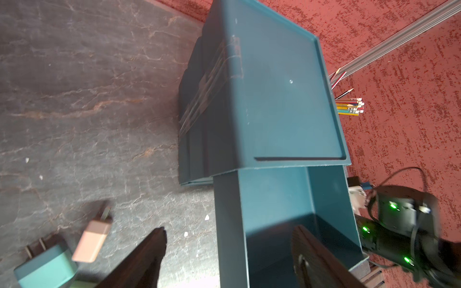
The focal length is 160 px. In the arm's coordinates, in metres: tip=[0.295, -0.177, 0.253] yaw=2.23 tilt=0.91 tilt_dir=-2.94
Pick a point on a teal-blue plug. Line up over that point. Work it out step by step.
Teal-blue plug: at (48, 270)
Where the gripper would land: (163, 211)
Offset right in the image ≈ -0.130 m
Offset up in the image ≈ -0.059 m
Image right, in the arm's axes = (cos(yaw), sin(yaw)) = (cos(2.23), sin(2.23)) = (-0.612, 0.790)
Image up, in the arm's axes = (-sin(yaw), cos(yaw)) = (-0.790, -0.612)
Move = offset right × image right + offset up × image up = -0.130 × (-0.612, 0.790) + (-0.059) × (-0.790, -0.612) = (0.126, -0.067) m
New position = tip + move = (0.295, -0.177) + (0.126, -0.067) = (0.421, -0.244) m
Length of the move = √(0.126² + (-0.067)²) = 0.143 m
Lined up before the move (within 0.02 m)? 0.143 ≥ 0.02, so no
